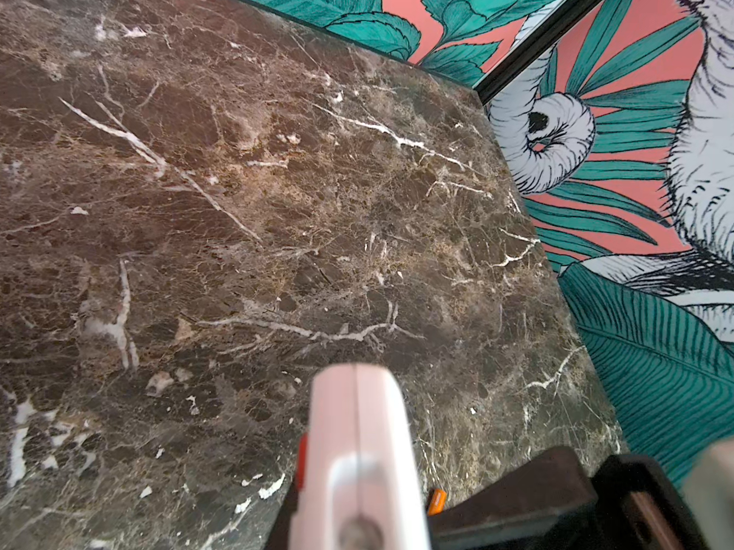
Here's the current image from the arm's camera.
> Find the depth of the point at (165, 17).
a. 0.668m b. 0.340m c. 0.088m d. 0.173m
b. 0.340m
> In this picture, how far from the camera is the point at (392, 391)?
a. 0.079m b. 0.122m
a. 0.079m
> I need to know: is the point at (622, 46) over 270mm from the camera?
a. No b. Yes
b. Yes
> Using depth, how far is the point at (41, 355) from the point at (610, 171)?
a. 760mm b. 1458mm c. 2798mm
a. 760mm
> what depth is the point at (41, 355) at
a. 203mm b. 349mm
a. 203mm
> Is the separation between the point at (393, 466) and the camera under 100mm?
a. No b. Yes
b. Yes
